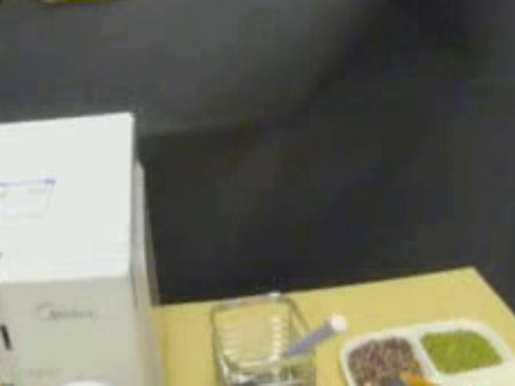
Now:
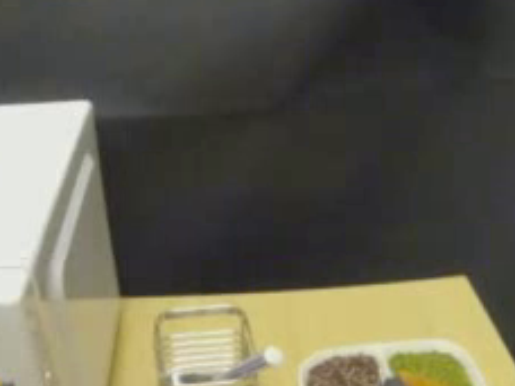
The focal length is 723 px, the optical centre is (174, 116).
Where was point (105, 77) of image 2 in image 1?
[129, 96]
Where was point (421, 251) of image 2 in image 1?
[426, 248]
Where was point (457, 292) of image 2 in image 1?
[470, 280]
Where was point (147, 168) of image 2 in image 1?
[173, 179]
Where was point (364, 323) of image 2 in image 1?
[393, 310]
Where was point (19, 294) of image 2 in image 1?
[125, 270]
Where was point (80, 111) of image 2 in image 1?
[126, 122]
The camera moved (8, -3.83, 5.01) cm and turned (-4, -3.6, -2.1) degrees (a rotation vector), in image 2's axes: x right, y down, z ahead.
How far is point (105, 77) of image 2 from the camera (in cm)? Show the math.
In image 1: (129, 96)
Lens distortion: small
Corrected for the turn = (129, 96) rotated by (4, 3.6, 2.1) degrees = (176, 45)
Disparity in x = 176 - 105 = 71 px
Pixels from centre = 176 - 174 = 2 px
Depth = (focal length * move right - pixels from centre * move ahead) / disparity = (723 * 8 - 2 * 5.01) / 71 = (5784 - 10.02) / 71 = 5773.98 / 71 = 81.3 cm
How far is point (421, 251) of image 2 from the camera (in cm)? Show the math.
In image 1: (426, 248)
Lens distortion: too large to triangulate
Depth by eye ≈ 86.2 cm
